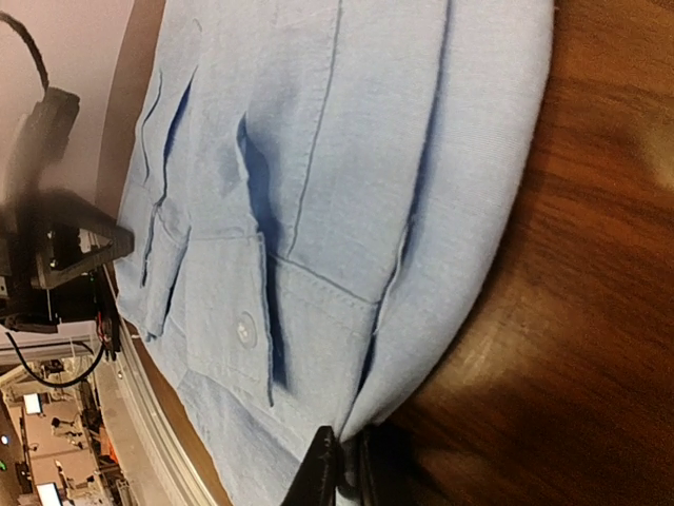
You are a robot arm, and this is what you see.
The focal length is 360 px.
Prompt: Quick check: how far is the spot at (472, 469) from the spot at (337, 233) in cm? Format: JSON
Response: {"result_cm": 6.8}

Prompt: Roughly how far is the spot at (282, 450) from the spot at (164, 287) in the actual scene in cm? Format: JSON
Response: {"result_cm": 12.0}

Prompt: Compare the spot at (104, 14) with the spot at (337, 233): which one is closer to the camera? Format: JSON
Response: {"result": "spot at (337, 233)"}

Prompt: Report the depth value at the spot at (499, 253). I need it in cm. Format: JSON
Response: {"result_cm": 6.7}

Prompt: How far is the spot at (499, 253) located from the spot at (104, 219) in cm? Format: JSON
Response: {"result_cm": 25.0}

